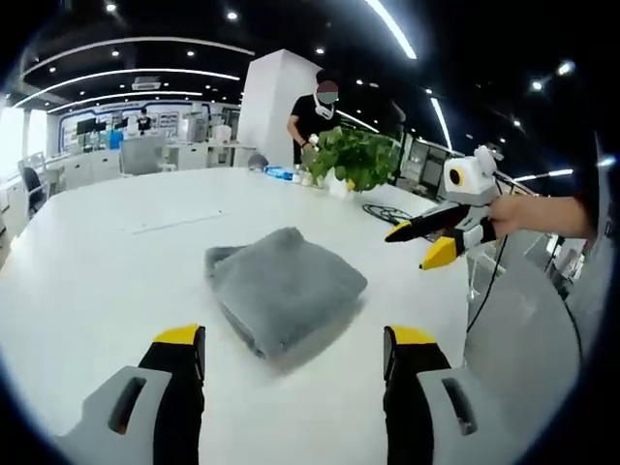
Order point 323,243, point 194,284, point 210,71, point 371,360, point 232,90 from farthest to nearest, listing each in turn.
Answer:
1. point 232,90
2. point 210,71
3. point 323,243
4. point 194,284
5. point 371,360

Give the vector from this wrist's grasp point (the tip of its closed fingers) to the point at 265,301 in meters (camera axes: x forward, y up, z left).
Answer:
(0.089, -0.022, 0.039)

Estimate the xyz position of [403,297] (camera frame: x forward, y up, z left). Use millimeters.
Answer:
(322, -111, -177)

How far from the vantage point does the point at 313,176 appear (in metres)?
0.798

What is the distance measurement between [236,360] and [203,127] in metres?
3.716

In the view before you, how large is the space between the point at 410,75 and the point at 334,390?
14.718 ft

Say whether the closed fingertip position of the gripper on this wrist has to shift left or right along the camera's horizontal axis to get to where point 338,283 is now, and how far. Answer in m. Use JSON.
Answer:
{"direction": "right", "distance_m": 0.048}

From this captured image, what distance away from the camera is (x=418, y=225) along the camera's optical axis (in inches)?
11.00

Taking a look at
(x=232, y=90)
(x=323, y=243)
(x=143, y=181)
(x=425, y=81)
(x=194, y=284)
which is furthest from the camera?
(x=232, y=90)

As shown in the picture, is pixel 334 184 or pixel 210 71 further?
pixel 210 71

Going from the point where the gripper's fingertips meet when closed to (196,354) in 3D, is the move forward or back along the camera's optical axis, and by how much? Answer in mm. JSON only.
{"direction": "back", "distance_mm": 52}

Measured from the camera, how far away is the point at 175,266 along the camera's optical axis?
28.0cm

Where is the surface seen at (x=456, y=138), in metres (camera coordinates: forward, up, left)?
(3.793, 2.544, -4.003)

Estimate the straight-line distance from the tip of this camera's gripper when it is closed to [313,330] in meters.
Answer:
0.107

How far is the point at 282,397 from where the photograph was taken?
0.490ft

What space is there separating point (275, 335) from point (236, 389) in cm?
7.1

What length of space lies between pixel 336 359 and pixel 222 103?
6111mm

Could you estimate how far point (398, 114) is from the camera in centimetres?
168.6

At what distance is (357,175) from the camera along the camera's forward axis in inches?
28.27

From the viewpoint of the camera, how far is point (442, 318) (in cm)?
28.1

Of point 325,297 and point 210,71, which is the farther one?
point 210,71

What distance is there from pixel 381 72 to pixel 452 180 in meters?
4.297

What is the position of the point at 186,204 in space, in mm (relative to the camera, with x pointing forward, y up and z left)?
(498, 84, 326)

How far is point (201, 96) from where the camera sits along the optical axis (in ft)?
13.503

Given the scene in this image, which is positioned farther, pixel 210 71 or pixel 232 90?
pixel 232 90

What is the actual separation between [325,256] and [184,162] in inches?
103.23

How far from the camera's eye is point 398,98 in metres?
3.522
